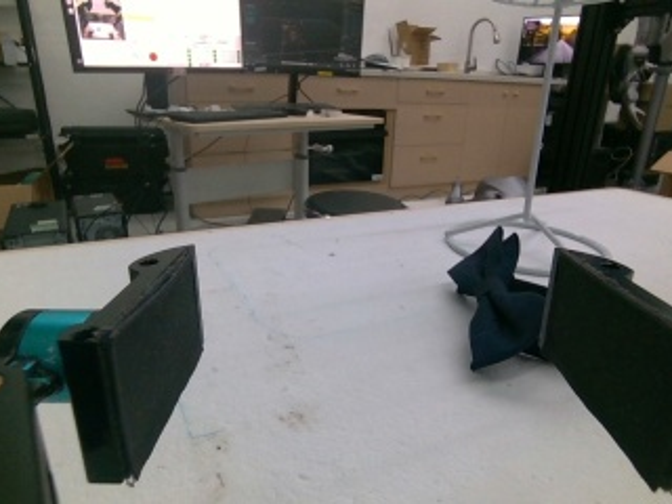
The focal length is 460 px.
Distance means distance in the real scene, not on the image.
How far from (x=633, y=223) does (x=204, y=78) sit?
2279 mm

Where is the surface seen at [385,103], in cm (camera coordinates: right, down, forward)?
(30.6, -92.3, 284.7)

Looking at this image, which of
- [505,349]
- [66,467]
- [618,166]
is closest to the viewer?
[66,467]

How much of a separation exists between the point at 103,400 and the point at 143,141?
9.071ft

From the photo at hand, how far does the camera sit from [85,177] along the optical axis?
8.249 feet

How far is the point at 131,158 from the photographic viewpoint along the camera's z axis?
255.2cm

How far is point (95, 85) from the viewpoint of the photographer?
2.648 m

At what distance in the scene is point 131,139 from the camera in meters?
2.516

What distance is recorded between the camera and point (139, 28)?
146.8 cm

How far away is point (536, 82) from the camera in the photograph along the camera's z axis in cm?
329.8

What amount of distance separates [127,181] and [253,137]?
764mm

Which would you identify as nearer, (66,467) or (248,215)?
(66,467)

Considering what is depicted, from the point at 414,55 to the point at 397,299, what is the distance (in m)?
3.102

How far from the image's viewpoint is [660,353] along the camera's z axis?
6.9 centimetres

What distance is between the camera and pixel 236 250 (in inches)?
14.90

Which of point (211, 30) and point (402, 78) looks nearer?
point (211, 30)

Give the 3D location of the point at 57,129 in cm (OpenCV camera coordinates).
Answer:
(-163.7, -72.3, 263.4)
